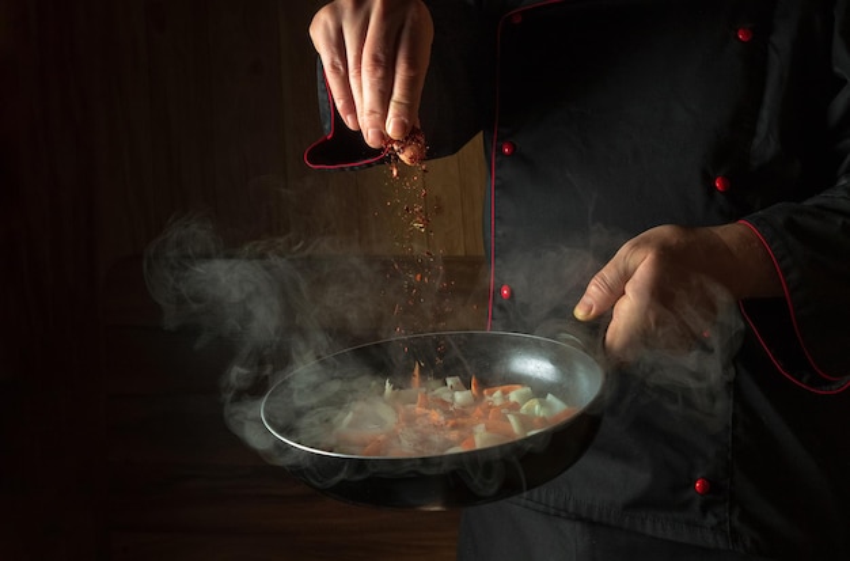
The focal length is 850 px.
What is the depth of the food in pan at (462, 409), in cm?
91.5
